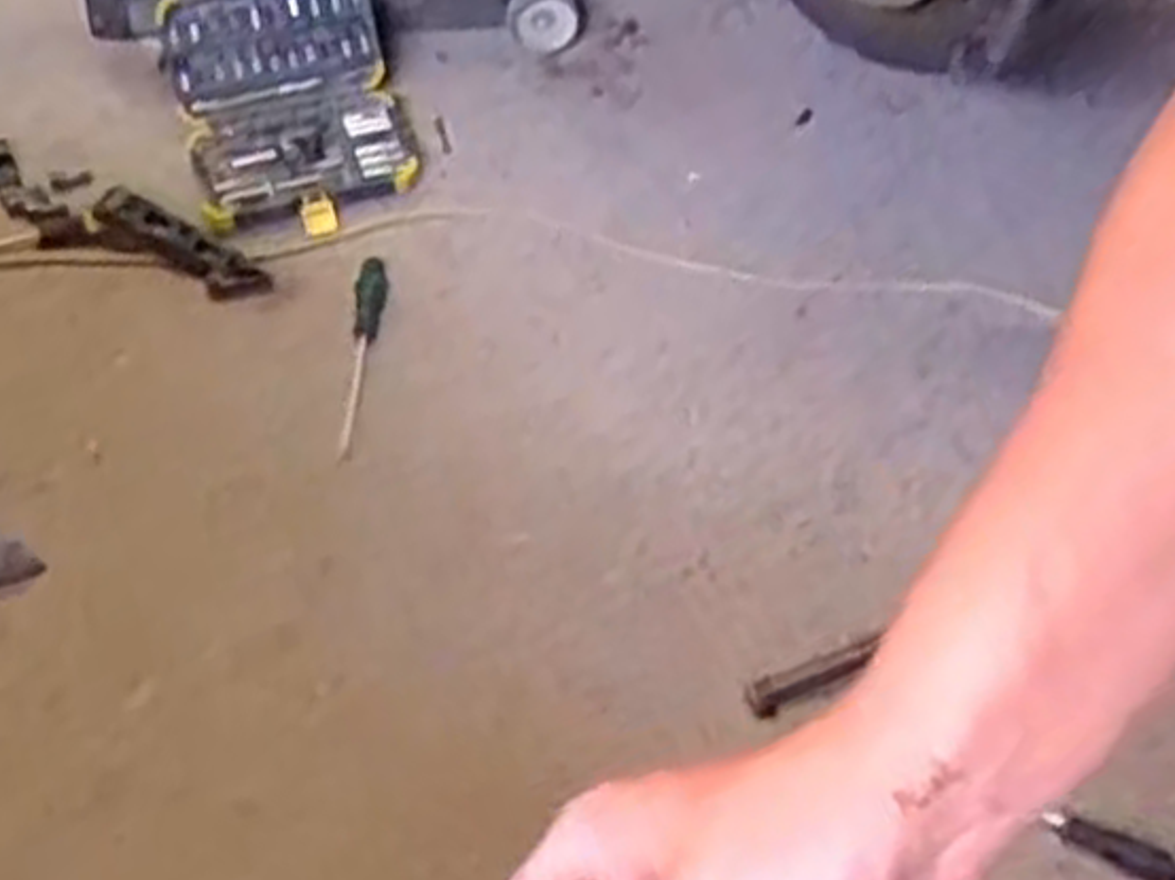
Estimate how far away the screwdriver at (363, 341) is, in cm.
168.4
